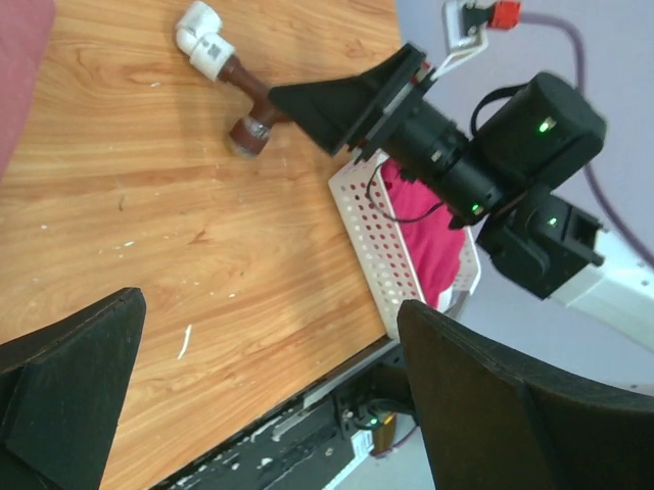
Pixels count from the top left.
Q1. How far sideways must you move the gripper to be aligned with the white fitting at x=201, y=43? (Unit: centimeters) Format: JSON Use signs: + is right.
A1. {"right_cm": -7.2}

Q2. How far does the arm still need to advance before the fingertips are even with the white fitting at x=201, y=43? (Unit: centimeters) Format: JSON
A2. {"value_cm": 33.5}

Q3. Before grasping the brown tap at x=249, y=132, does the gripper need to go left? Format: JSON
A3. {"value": true}

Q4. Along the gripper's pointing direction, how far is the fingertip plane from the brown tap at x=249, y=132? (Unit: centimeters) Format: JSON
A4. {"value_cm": 28.9}

